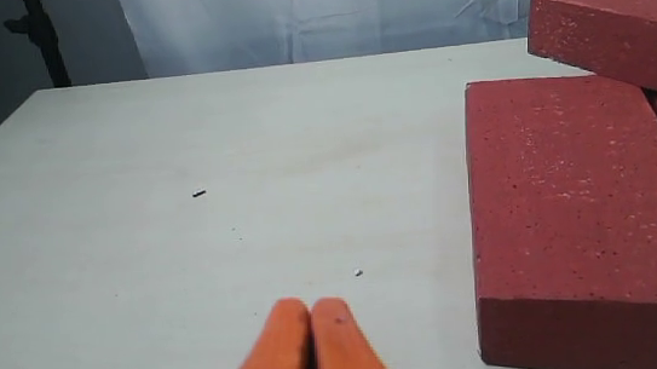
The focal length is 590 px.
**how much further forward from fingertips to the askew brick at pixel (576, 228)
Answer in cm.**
Roughly 19.1 cm.

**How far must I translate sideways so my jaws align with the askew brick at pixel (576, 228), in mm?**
Roughly 144 mm to the right.

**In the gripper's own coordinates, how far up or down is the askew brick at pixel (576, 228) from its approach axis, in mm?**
Move 61 mm down.

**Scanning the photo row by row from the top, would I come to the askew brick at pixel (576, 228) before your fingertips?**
Yes.

